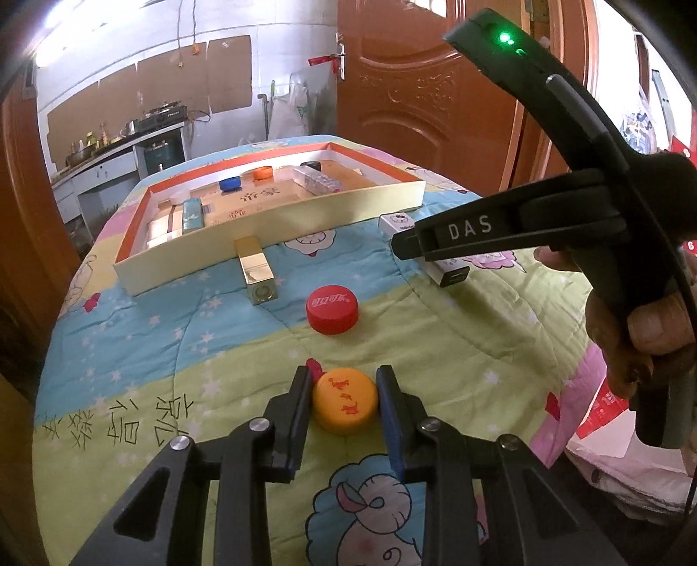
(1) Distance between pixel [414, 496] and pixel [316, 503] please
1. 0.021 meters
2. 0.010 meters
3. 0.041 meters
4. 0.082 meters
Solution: 3
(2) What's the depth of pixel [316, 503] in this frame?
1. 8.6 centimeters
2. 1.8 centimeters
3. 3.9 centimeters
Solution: 1
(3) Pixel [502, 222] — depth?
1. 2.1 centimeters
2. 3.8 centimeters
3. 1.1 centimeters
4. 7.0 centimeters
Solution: 4
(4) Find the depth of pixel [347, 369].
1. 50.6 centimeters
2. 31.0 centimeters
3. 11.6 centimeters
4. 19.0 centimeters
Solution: 3
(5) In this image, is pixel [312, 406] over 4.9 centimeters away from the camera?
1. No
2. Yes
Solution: 2
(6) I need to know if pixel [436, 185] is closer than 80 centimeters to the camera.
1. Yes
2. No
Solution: 1
